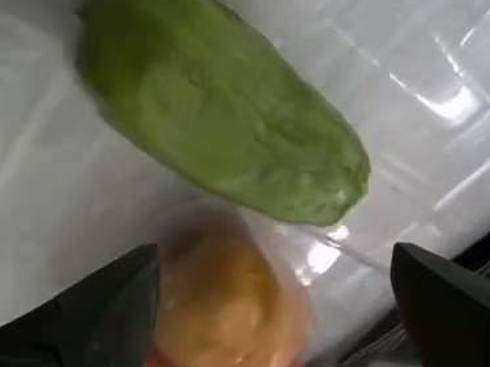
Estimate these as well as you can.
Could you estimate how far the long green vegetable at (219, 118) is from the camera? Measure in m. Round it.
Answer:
0.10
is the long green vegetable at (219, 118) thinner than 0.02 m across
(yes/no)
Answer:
no
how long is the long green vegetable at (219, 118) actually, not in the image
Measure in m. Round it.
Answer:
0.10
